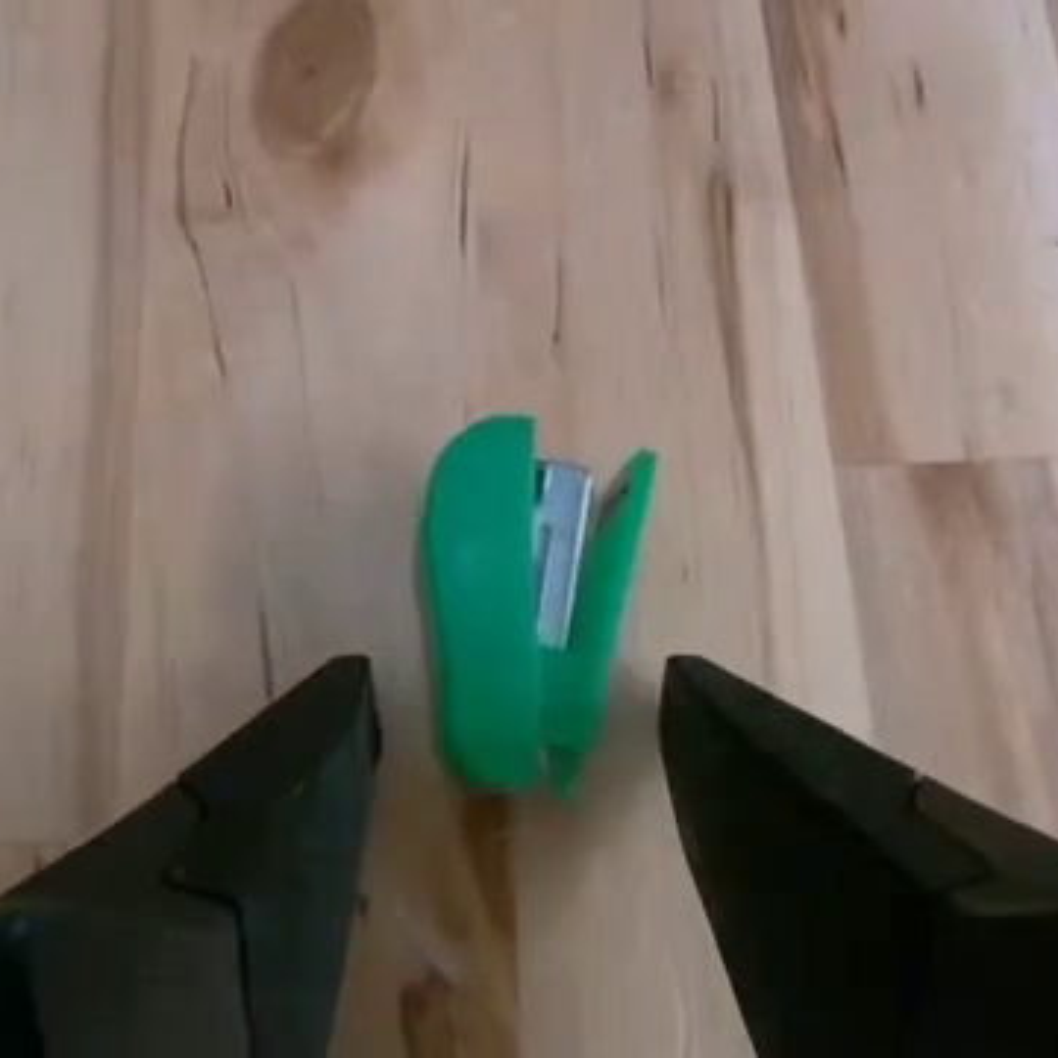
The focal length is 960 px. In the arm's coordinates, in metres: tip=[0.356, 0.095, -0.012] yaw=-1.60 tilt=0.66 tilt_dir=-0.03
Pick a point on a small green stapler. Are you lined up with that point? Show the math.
Small green stapler: at (536, 601)
Where the gripper would land if lowered vertically: (529, 691)
Offset right in the picture ~ 0.000 m
Offset up in the picture ~ 0.008 m
Picture right, in the arm's axes = (cos(yaw), sin(yaw)) = (cos(-1.60), sin(-1.60)) = (-0.029, -1.000)
Picture up, in the arm's axes = (-sin(yaw), cos(yaw)) = (1.000, -0.029)
Move = offset right * picture right + offset up * picture up = 0.000 * (-0.029, -1.000) + 0.008 * (1.000, -0.029) = (0.008, 0.000) m
Target = tip + move = (0.356, 0.095) + (0.008, 0.000) = (0.364, 0.095) m
Distance to move = sqrt(0.008**2 + 0.000**2) = 0.008 m
Lined up (within 0.02 m)? 0.008 < 0.02, so yes
